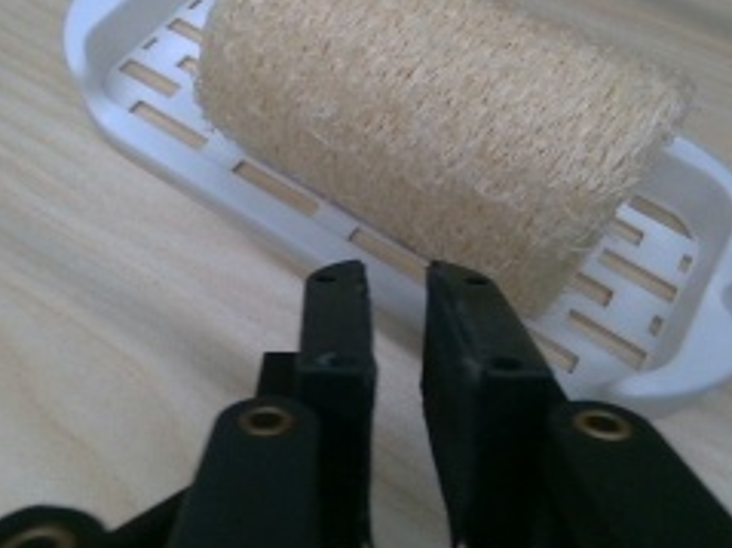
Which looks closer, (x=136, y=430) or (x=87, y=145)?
(x=136, y=430)

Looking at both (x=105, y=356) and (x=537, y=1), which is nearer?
(x=105, y=356)

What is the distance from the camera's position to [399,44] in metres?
0.109

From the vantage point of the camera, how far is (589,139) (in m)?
0.102

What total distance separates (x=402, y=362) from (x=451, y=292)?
0.133 ft

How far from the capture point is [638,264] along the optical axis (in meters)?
0.147

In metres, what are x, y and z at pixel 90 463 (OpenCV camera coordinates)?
(-0.051, 0.035, 0.121)

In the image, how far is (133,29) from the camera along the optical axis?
161 mm

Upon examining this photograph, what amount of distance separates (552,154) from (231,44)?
0.059 metres

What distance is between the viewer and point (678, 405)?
128 mm

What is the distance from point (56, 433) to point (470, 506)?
0.276ft

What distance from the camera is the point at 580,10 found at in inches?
7.25

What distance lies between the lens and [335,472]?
76mm

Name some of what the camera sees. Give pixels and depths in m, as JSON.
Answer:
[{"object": "loofah roll", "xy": [436, 114], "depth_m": 0.107}, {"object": "white slotted tray", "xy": [139, 108], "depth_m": 0.158}]

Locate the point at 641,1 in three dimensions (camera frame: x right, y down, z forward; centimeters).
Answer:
(7.6, -7.5, 18.7)

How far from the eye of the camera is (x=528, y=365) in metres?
0.075

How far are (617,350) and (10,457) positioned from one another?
0.120 meters

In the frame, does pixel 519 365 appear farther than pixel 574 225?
No
